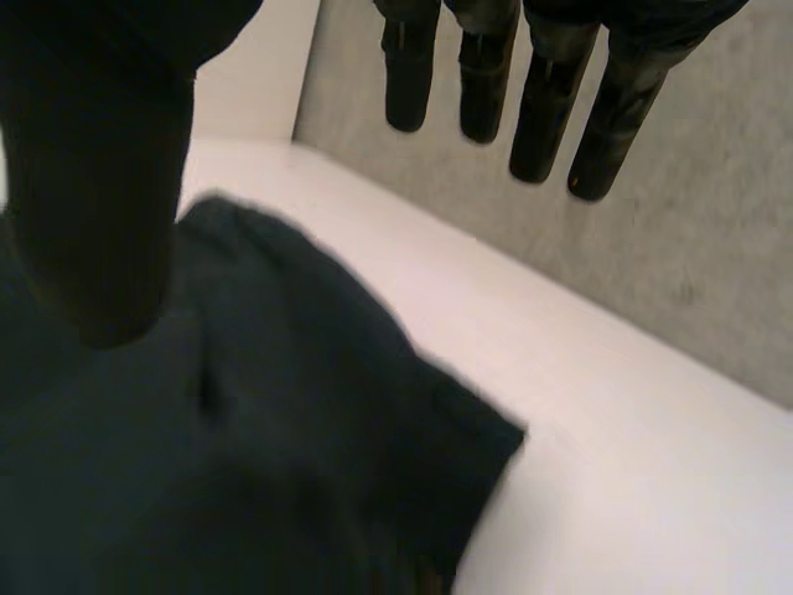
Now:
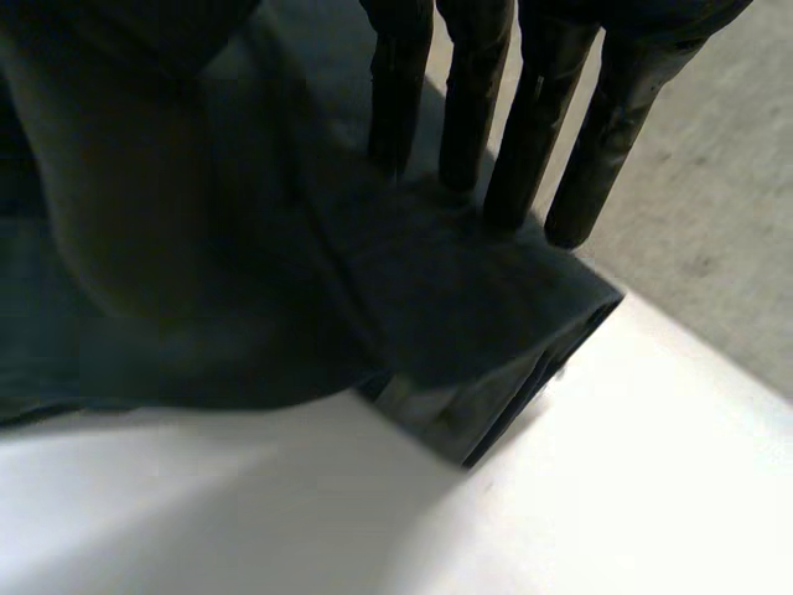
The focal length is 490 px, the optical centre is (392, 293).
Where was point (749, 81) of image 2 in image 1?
[698, 131]
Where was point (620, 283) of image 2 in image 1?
[619, 317]
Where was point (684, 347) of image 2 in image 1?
[680, 375]
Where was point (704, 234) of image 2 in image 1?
[685, 268]
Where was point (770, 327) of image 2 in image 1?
[758, 345]
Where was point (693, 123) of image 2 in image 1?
[657, 171]
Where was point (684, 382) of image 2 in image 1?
[677, 413]
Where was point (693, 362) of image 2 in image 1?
[688, 390]
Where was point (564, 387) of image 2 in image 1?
[559, 444]
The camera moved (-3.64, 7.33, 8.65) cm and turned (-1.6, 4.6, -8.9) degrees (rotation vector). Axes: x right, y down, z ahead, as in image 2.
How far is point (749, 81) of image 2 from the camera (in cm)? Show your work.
Same point in image 1: (698, 131)
Lens distortion: small
With the camera's turn undone = (698, 131) rotated by (1.6, -4.6, 8.9) degrees = (669, 168)
Disparity in y = 168 - 81 = 87 px
Pixels from centre = 168 - 293 = -125 px
Depth = (focal length * move down - pixels from centre * move ahead) / disparity = (490 * 7.33 - (-125) * 8.65) / 87 = (3591.7 - (-1081.25)) / 87 = 4672.95 / 87 = 53.7 cm
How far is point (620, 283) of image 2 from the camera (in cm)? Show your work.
Same point in image 1: (619, 317)
Lens distortion: small
With the camera's turn undone = (619, 317) rotated by (1.6, -4.6, 8.9) degrees = (568, 333)
Disparity in x = 568 - 620 = -52 px
Pixels from centre = 568 - 392 = 176 px
Depth = (focal length * move right - pixels from centre * move ahead) / disparity = (490 * (-3.64) - 176 * 8.65) / (-52) = (-1783.6 - 1522.4) / (-52) = -3306 / (-52) = 63.6 cm
